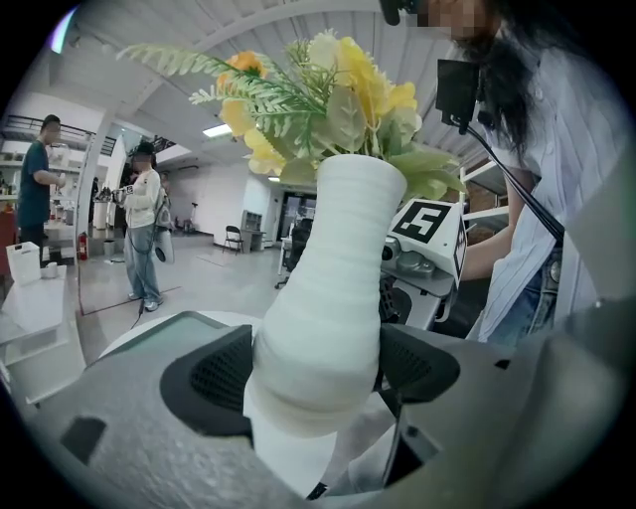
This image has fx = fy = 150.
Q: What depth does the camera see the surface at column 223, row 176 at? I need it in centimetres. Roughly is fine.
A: 383 cm
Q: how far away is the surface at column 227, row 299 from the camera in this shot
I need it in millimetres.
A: 1724 mm
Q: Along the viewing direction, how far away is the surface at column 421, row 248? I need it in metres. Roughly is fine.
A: 0.12 m
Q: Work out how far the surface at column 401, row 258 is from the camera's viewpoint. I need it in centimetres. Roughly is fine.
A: 14 cm
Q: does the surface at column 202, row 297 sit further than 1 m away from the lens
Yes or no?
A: yes
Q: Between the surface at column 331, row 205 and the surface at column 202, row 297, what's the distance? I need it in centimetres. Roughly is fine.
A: 218 cm
